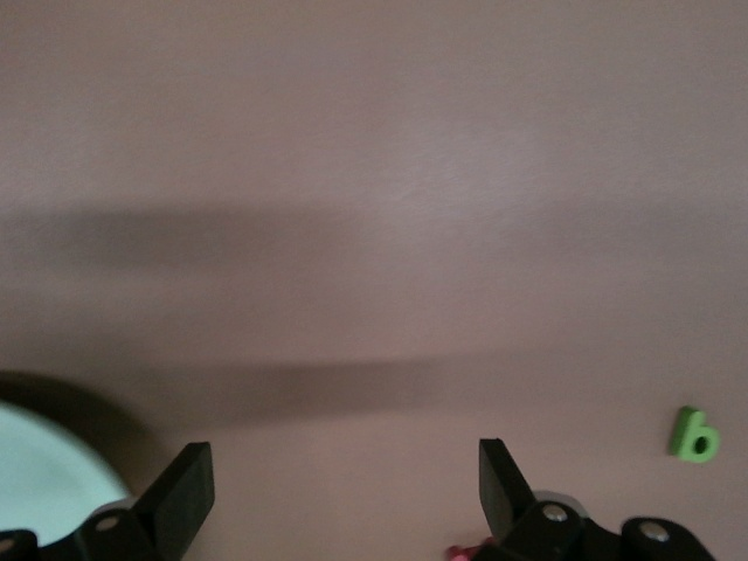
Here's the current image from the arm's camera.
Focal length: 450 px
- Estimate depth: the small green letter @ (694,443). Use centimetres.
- ~28.3 cm.
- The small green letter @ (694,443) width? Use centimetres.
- ~2.9 cm.
